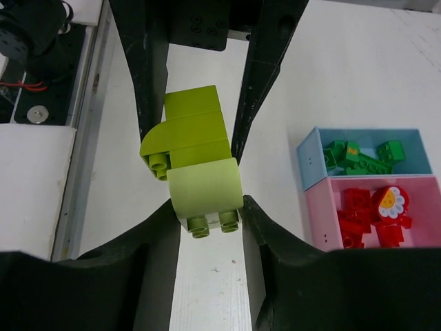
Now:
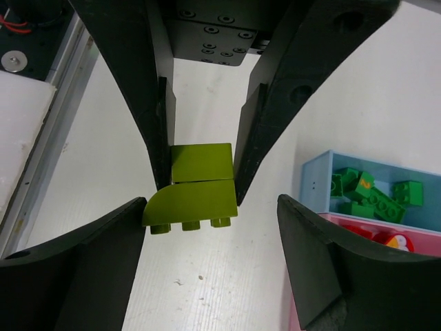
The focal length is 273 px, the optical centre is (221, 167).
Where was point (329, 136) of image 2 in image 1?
[313, 121]
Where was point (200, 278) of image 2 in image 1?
[234, 262]
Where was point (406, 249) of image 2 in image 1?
[402, 197]
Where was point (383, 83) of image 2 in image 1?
[346, 70]
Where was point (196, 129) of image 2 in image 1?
hidden
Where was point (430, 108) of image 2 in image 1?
[389, 82]
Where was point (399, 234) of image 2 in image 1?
[392, 185]
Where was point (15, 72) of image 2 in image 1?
[40, 123]
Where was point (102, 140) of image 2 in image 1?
[123, 163]
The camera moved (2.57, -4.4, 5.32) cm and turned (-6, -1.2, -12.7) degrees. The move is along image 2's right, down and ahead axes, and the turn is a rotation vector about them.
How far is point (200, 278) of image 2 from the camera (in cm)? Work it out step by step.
Match in image 1: (234, 262)
Lens distortion: small
With the camera's turn undone = (234, 262) rotated by (6, 1.2, 12.7) degrees = (222, 232)
Disparity in y = 232 - 278 = -46 px
Pixels from centre = 232 - 167 = 65 px
Depth = (focal length * move down - pixels from centre * move ahead) / disparity = (273 * (-4.4) - 65 * 5.32) / (-46) = (-1201.2 - 345.8) / (-46) = -1547 / (-46) = 33.6 cm
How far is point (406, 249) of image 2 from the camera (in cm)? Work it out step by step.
Match in image 1: (402, 197)
Lens distortion: small
With the camera's turn undone = (402, 197) rotated by (6, 1.2, 12.7) degrees = (400, 208)
Disparity in y = 208 - 249 = -41 px
Pixels from centre = 208 - 167 = 41 px
Depth = (focal length * move down - pixels from centre * move ahead) / disparity = (273 * (-4.4) - 41 * 5.32) / (-41) = (-1201.2 - 218.12) / (-41) = -1419.32 / (-41) = 34.6 cm
